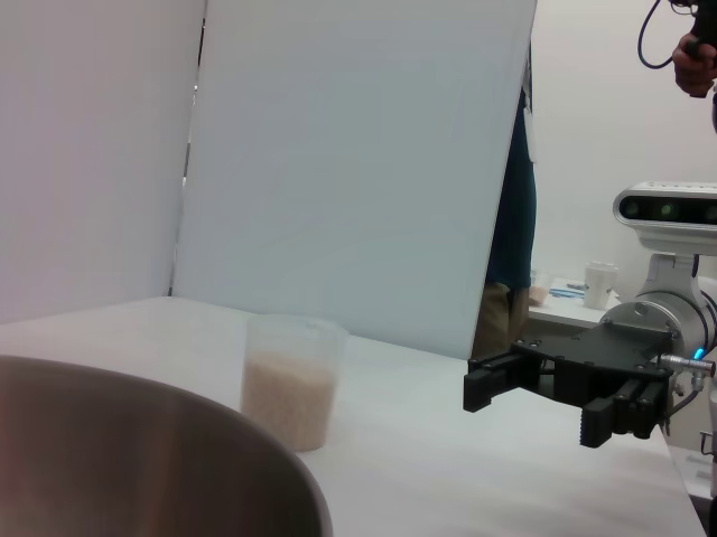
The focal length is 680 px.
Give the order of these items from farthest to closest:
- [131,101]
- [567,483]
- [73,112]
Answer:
[131,101], [73,112], [567,483]

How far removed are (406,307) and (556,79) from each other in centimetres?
158.7

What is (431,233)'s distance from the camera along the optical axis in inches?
31.08

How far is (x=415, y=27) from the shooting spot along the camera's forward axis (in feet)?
2.56

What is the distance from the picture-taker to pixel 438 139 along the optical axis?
0.78 meters

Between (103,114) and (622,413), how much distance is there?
588 millimetres

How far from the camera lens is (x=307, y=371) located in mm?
421

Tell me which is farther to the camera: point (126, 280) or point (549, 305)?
point (549, 305)

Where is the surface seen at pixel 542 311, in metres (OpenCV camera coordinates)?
(0.472, 0.099, 1.684)

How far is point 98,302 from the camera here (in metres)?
0.76

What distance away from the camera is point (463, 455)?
48.5cm

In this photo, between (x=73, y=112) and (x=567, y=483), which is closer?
(x=567, y=483)

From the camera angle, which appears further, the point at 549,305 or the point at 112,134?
the point at 549,305

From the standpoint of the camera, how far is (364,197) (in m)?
0.81

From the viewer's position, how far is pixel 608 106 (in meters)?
2.10

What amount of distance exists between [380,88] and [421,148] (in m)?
0.09

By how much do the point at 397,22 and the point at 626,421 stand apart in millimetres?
584

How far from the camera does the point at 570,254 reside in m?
2.16

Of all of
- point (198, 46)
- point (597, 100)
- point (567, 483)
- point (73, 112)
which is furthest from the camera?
point (597, 100)

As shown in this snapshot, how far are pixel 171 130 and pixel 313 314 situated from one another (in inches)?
11.05

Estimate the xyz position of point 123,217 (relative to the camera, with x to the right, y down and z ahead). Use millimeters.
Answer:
(-255, -61, 772)

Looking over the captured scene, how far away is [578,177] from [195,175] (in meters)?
1.57

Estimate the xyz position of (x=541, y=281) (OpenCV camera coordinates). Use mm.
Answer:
(573, 30, 2059)
